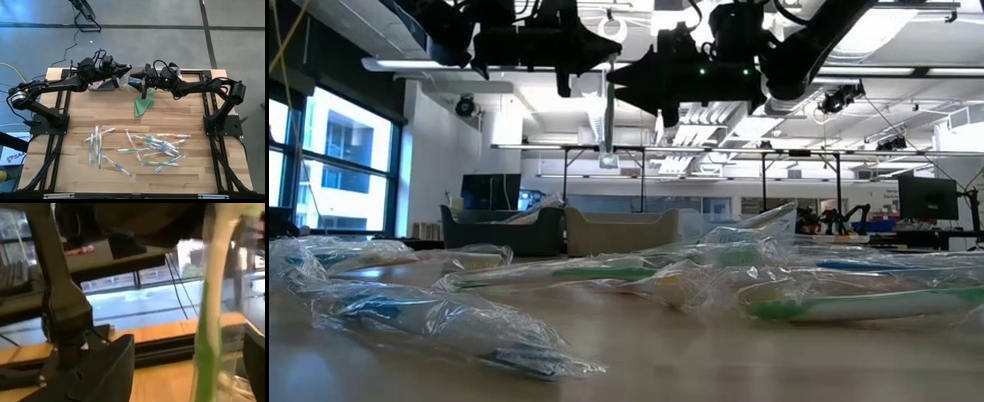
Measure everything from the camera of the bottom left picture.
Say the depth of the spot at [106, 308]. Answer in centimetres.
322.5 centimeters
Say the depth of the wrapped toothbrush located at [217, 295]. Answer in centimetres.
9.1 centimeters
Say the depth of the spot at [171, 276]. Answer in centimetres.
374.7 centimeters
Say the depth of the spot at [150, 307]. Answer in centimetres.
304.4 centimeters
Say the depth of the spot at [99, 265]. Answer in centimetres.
87.8 centimeters
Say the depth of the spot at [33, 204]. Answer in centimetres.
13.6 centimeters
